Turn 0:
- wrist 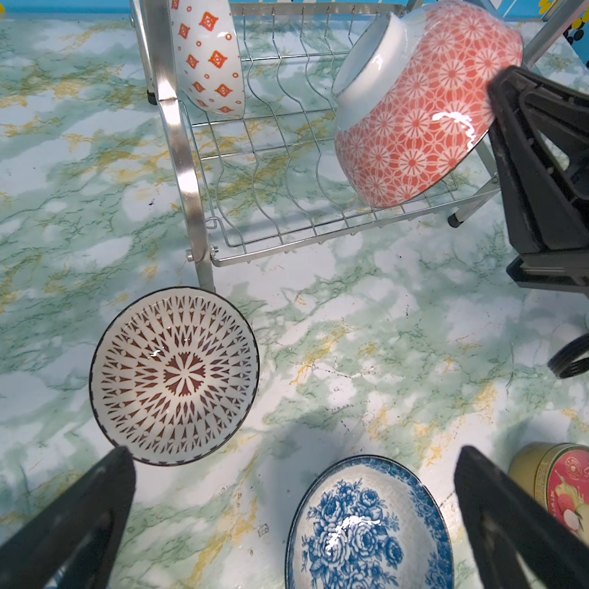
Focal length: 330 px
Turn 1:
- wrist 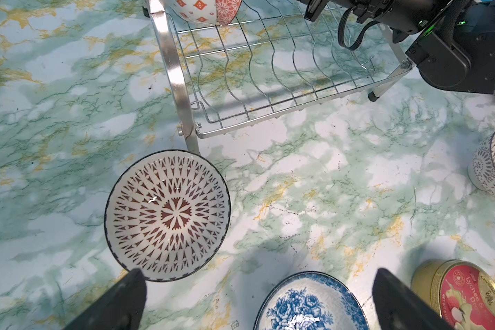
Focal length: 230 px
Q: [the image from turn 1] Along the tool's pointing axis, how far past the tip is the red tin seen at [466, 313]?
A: 9.9 cm
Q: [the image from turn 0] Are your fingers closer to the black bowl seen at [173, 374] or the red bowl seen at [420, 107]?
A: The red bowl
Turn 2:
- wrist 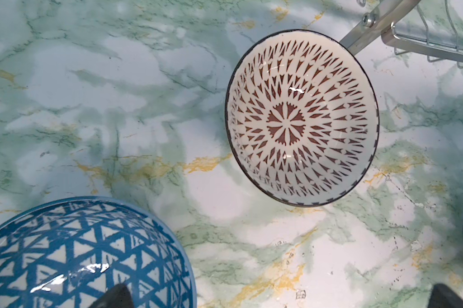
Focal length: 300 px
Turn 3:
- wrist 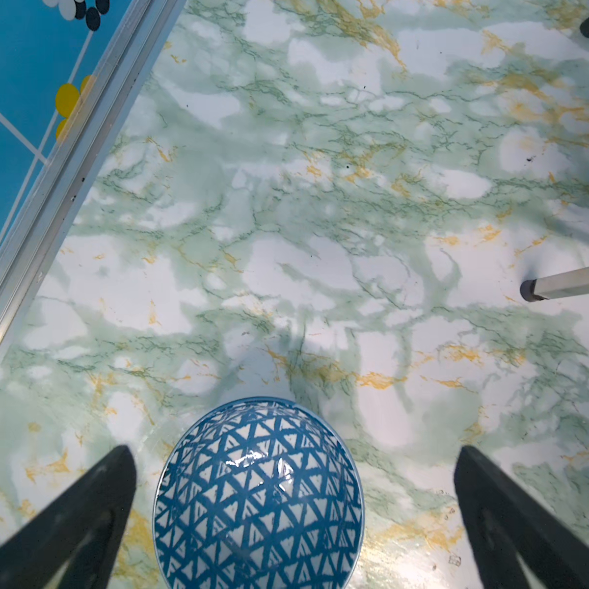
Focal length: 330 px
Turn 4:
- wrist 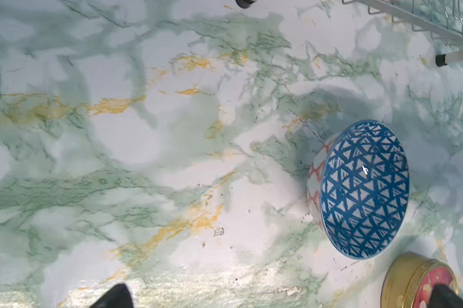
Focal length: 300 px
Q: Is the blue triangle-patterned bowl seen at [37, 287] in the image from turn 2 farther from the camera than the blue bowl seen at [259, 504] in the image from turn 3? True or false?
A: False
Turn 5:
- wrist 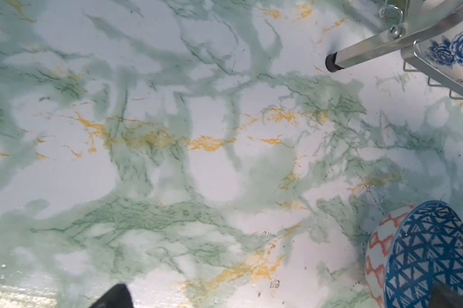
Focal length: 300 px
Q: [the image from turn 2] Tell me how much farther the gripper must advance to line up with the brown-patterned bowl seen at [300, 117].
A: 17.0 cm
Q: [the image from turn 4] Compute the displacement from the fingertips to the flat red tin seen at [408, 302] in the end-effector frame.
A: Right 15.0 cm, down 22.9 cm, forward 15.9 cm
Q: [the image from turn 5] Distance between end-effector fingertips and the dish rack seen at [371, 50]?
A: 19.5 cm
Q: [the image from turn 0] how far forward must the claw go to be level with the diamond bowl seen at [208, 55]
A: 23.5 cm
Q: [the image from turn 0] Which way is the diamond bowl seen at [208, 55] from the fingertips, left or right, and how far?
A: Left 6.1 cm
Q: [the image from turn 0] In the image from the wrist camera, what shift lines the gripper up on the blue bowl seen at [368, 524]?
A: Right 6.6 cm, down 20.3 cm
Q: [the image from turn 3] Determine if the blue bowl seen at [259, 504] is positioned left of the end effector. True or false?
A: True
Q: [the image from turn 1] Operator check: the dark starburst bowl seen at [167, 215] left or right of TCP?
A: Left
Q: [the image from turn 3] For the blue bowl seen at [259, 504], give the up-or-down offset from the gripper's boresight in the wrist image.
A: Down 14.5 cm
